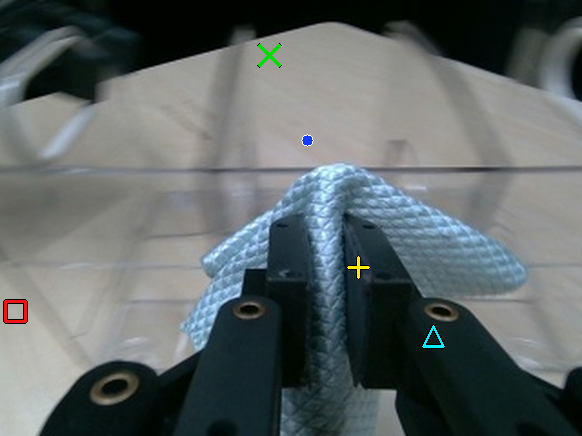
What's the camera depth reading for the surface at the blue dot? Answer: about 35.7 cm
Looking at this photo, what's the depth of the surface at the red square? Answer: about 21.9 cm
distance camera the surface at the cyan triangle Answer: about 6.1 cm
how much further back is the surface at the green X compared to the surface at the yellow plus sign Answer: about 44.1 cm
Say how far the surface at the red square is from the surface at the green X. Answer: about 42.2 cm
